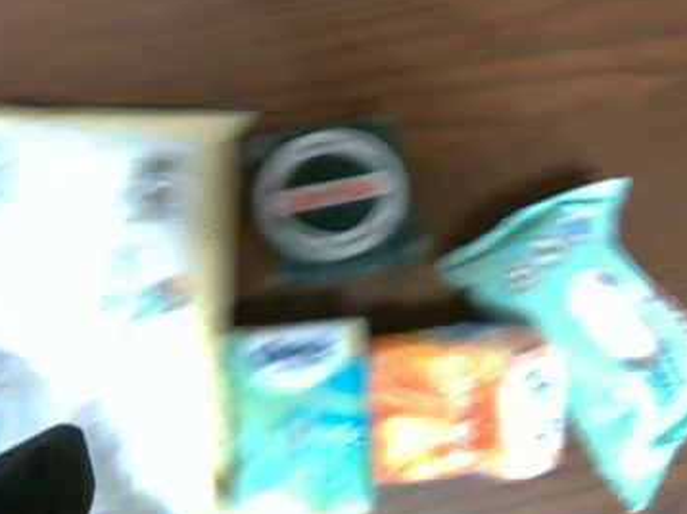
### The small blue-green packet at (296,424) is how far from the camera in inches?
~9 inches

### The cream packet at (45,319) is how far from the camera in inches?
~9 inches

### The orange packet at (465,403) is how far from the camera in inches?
~9 inches

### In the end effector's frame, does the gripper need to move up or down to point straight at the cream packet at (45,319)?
down

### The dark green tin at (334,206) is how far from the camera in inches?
~10 inches

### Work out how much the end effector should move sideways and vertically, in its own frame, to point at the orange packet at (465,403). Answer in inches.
1 inch to the right and 3 inches down

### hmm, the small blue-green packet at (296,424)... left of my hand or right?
left

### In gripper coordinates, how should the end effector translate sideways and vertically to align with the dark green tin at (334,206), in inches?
1 inch to the left and 1 inch down

